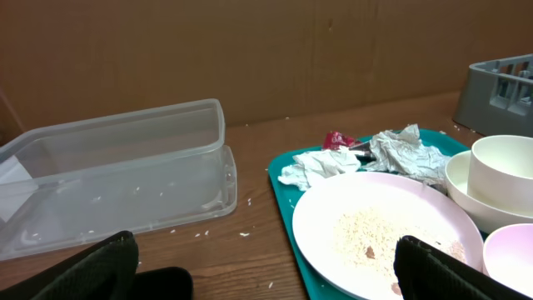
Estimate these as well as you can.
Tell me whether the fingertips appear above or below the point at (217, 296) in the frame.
above
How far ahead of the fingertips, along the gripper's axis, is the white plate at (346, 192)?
8.9 inches
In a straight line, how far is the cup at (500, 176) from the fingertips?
10.5 inches
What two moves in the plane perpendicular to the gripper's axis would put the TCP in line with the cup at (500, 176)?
8.6 inches right, 2.3 inches down
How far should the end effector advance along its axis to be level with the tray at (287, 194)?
9.6 inches
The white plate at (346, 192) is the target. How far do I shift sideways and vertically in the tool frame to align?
4.2 inches right, 5.4 inches down
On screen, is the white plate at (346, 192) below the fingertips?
no
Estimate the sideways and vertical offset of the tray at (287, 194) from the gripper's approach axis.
1.1 inches right, 5.9 inches down
